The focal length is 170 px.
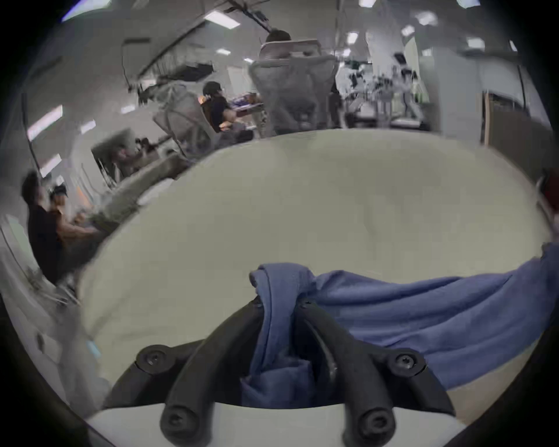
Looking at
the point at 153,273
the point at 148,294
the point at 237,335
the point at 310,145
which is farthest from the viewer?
the point at 310,145

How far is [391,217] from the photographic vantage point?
8.74 inches

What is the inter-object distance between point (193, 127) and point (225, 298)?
1.376 m

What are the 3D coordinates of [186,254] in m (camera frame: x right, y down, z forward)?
(-0.174, 0.057, 0.275)

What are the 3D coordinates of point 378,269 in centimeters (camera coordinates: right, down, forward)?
(11.4, 5.2, 16.6)

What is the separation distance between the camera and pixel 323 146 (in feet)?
2.012

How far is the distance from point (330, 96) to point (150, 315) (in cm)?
122.5

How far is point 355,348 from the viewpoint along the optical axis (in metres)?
0.053

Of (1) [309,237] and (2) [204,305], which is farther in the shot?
(1) [309,237]

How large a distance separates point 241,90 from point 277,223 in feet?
22.884

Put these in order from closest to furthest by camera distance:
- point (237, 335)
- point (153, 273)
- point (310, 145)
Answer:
point (237, 335)
point (153, 273)
point (310, 145)

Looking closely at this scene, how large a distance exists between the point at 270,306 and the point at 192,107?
1414 millimetres

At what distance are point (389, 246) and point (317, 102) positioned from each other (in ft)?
3.171

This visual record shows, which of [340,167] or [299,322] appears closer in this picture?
[299,322]

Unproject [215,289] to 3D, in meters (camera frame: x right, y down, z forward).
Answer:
(-0.086, 0.088, 0.202)

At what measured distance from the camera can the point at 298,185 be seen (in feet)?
1.245

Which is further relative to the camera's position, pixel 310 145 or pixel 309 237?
pixel 310 145

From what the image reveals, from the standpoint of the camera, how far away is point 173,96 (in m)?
0.853

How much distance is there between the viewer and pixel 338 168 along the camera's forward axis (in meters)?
0.410

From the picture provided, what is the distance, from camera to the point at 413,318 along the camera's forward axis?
0.094 m

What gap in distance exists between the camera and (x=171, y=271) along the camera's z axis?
0.813ft

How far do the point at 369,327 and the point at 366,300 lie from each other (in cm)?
2.4

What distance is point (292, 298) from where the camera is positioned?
9.2 cm
